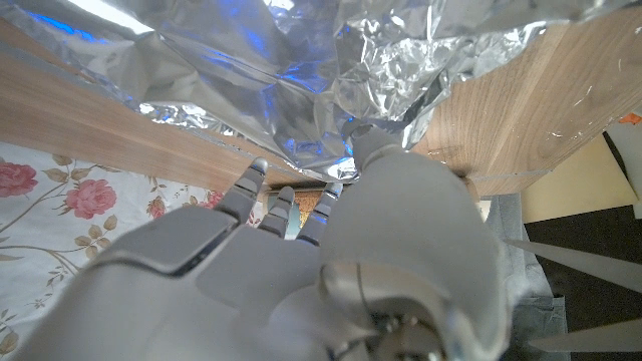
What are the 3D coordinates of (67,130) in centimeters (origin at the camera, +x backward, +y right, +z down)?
(-28.5, -32.8, -6.7)

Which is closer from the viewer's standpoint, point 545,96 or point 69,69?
point 69,69

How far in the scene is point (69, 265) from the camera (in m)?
0.37

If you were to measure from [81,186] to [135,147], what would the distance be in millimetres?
159

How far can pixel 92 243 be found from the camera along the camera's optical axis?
1.286 ft

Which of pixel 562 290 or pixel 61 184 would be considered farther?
pixel 562 290

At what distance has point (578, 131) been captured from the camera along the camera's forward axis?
284 millimetres

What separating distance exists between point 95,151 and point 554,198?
1850 mm

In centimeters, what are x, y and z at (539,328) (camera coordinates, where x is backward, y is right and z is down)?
(-94.8, 90.7, 55.0)

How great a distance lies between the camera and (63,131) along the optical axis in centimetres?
28.7

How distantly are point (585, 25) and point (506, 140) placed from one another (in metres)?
0.18

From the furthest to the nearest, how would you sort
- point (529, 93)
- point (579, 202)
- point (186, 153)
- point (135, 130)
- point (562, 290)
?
point (579, 202) > point (562, 290) > point (186, 153) > point (135, 130) > point (529, 93)

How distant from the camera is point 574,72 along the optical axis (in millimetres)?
189

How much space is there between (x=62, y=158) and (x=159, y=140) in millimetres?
211

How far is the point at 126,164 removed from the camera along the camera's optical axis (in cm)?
40.5

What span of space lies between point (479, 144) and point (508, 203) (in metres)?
1.07

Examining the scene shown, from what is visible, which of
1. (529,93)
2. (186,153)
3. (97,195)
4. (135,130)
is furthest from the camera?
(97,195)

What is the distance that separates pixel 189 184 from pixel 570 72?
628mm

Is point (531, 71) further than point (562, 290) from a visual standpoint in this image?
No

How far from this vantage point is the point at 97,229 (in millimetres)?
399

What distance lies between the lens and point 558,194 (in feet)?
4.02

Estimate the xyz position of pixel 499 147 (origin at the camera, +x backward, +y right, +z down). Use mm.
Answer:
(-328, 255, -55)

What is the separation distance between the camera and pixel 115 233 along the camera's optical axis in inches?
16.45
